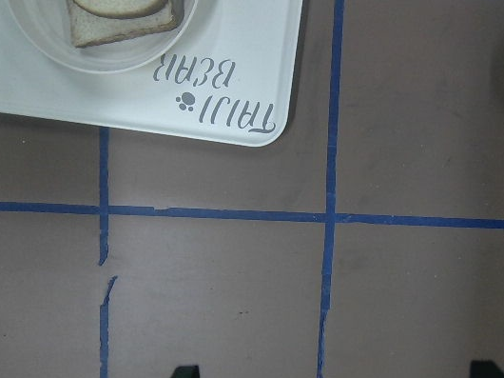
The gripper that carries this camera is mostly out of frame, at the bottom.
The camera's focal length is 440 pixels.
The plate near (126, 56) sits four hundred sixty-four millimetres from the camera.
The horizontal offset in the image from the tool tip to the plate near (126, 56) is one hundred ninety-six millimetres to the left.
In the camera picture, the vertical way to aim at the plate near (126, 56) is up.
